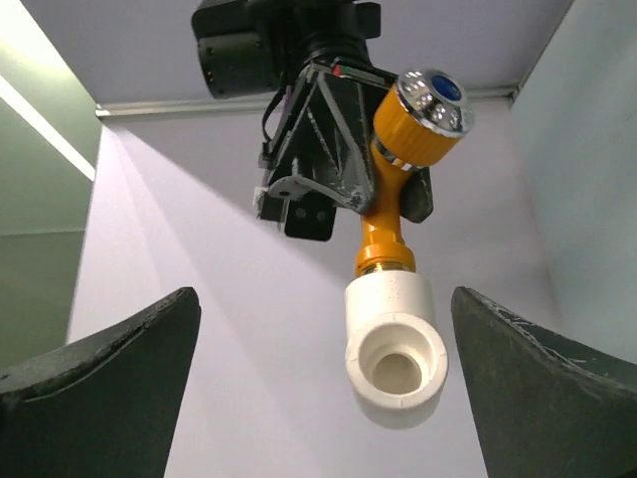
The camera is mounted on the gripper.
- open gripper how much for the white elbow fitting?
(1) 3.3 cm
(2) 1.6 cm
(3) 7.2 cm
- 1
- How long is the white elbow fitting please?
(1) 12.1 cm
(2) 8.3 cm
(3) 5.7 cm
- 3
